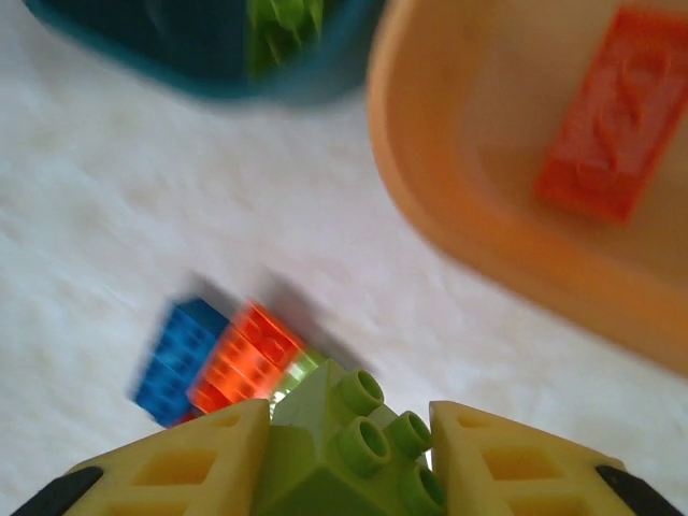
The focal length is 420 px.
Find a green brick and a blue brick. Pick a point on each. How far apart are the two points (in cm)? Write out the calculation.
Green brick: pixel (342, 456), depth ~ 7.4 cm
Blue brick: pixel (195, 327), depth ~ 20.6 cm
Offset across the image ~ 7.3 cm
Depth offset = 20.6 - 7.4 = 13.2 cm
Total distance = sqrt(offset across the image**2 + depth offset**2) = sqrt(7.3**2 + 13.2**2) = 15.1 cm
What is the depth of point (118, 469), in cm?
6.3
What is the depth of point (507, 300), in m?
0.171
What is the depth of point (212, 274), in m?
0.223
